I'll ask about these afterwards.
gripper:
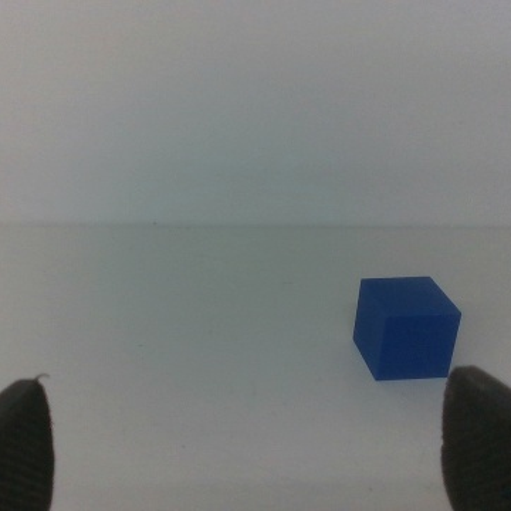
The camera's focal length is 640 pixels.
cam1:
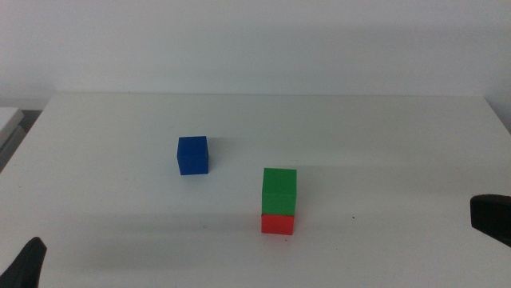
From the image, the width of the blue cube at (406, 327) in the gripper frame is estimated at 7.0 cm.
